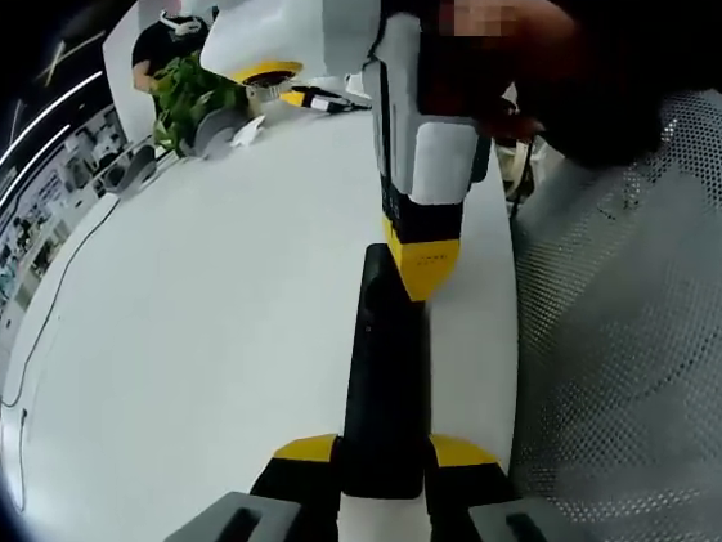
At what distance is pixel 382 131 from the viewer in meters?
0.114

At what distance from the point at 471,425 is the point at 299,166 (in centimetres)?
31.1

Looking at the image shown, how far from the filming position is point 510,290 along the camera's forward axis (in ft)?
0.514

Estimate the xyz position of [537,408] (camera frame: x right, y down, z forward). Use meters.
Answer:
(0.089, 0.069, 0.104)

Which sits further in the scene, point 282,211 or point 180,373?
point 282,211

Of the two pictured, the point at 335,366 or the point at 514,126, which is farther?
the point at 335,366

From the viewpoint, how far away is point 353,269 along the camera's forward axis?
0.597 feet

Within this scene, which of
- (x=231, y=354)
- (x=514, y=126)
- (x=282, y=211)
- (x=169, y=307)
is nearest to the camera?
(x=514, y=126)

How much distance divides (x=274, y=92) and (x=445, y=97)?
0.591 metres

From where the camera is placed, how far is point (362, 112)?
44.9cm

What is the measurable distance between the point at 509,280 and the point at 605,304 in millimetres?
75

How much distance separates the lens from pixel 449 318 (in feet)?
0.490

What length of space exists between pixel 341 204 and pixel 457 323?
146mm

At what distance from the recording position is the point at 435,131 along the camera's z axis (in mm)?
71

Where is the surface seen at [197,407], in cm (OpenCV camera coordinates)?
(-10.1, 7.8, 12.7)

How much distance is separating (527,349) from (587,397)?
0.054 m

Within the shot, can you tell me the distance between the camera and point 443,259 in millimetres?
116

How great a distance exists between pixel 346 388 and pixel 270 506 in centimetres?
8.3

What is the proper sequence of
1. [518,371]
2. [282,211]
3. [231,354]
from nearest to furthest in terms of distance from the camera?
[518,371] → [231,354] → [282,211]

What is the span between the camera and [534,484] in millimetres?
79

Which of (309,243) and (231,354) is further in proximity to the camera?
(309,243)

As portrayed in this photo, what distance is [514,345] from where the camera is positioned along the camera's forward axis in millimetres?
131

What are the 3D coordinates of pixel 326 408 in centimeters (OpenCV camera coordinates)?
(-1.9, 6.8, 12.3)
